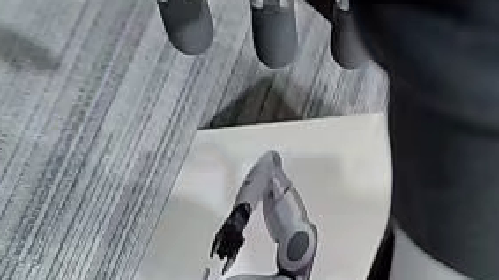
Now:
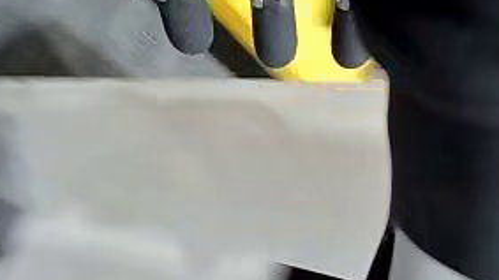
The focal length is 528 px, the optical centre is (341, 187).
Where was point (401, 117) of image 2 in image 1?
on the gripper
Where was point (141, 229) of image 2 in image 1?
hidden
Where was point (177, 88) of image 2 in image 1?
hidden
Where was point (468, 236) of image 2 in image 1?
on the gripper
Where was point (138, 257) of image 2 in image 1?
hidden
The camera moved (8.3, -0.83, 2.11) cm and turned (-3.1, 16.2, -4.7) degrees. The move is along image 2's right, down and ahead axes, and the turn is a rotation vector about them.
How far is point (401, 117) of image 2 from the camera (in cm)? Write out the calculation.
Same point in image 1: it moves with the camera, so can't triangulate
Estimated depth ≈ 7.7 cm
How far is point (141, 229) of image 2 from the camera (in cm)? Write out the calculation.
Same point in image 1: hidden, so can't triangulate
Estimated depth ≈ 33.1 cm
